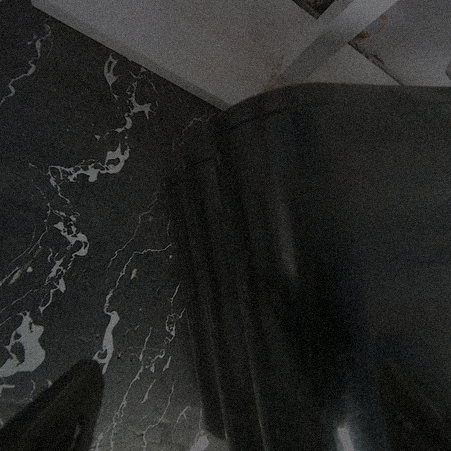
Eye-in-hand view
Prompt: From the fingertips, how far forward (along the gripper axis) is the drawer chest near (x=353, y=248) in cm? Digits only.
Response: 3.1

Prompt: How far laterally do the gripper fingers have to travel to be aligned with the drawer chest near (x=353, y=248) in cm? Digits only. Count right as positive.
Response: 4.2

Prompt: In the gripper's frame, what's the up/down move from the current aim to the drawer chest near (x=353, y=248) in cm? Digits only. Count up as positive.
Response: 2.5

